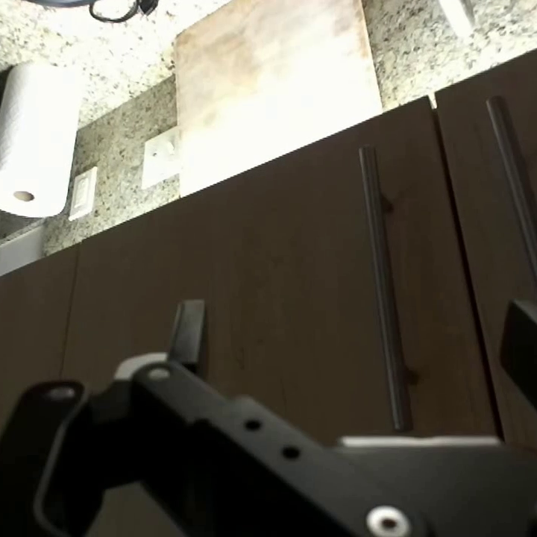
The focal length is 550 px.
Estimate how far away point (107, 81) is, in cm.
121.6
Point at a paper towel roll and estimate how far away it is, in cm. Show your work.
Pixel: (33, 144)
Edge pixels: (19, 215), (52, 65)
Size in the image = sqrt((52 - 19)^2 + (215 - 65)^2) = 154 px
Real size ≈ 32.6 cm
Distance from the camera = focal length * real size / size in the image = 550 * 32.6 / 154 = 116.4 cm
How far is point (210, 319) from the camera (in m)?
0.47
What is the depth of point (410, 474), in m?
0.09
